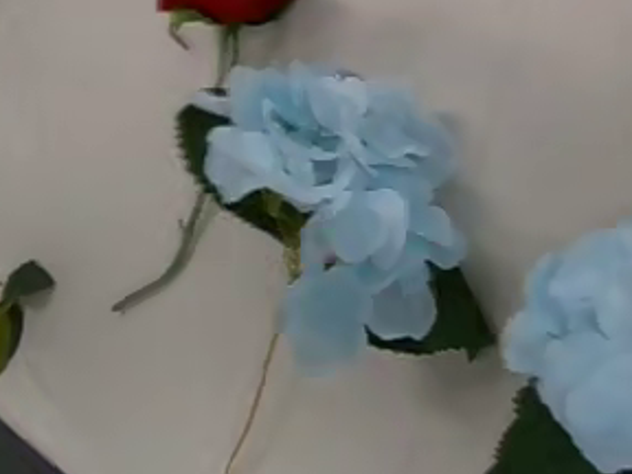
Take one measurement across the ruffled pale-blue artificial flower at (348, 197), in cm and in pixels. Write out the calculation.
Physical size ~ 14.6 cm
Opposite edges: (285, 70), (418, 339)
Size in the image = sqrt((418 - 285)**2 + (339 - 70)**2) = 300 px
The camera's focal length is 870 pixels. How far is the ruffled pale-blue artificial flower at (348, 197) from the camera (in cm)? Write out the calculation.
Distance from the camera = focal length * physical size / size in the image = 870 * 14.6 / 300 = 42.3 cm
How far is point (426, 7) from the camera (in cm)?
44.4
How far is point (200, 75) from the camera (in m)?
0.55
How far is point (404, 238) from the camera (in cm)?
37.8
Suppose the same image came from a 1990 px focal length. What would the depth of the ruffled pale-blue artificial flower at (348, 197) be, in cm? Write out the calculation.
Distance from the camera = focal length * physical size / size in the image = 1990 * 14.6 / 300 = 96.8 cm
